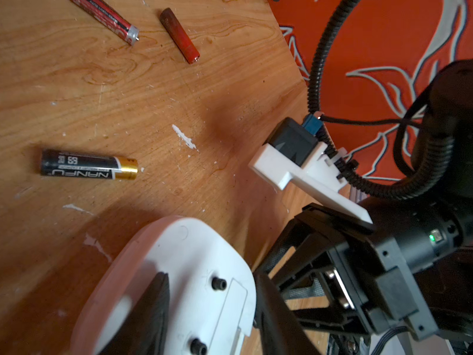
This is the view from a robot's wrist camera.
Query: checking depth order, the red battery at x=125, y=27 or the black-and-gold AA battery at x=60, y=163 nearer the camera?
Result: black-and-gold AA battery
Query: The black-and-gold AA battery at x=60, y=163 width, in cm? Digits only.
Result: 1.2
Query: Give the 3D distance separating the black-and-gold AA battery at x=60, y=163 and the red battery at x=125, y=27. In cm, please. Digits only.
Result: 11.3
